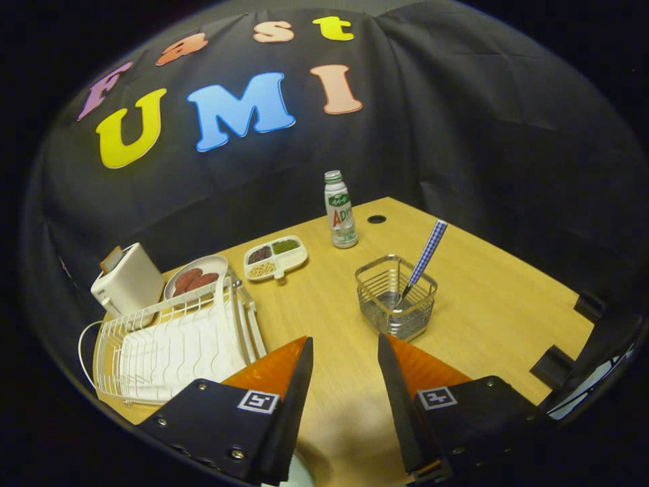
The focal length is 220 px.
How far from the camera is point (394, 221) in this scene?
0.589 meters

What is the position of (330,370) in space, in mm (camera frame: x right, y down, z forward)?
(4, 192, 248)

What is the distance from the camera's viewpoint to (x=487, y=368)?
17.2 centimetres

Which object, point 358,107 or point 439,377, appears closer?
point 439,377

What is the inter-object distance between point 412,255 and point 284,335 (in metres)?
0.306

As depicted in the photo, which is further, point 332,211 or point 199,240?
point 199,240

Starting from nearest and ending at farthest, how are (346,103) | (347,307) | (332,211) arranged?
(347,307), (332,211), (346,103)

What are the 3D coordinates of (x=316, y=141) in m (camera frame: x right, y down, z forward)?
(-0.039, -0.432, 0.736)

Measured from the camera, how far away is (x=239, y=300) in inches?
14.68

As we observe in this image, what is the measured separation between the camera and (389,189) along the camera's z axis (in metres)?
0.922

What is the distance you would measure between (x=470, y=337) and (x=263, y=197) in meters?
0.734

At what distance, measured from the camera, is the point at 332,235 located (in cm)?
50.5

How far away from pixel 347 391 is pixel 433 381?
0.198 m

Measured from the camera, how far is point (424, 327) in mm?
254

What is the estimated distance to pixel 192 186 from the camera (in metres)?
0.620

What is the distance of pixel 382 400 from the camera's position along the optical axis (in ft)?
0.622

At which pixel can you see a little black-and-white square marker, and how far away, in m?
[257,402], 0.059 m

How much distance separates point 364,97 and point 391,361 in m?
1.003

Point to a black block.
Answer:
(211, 420)
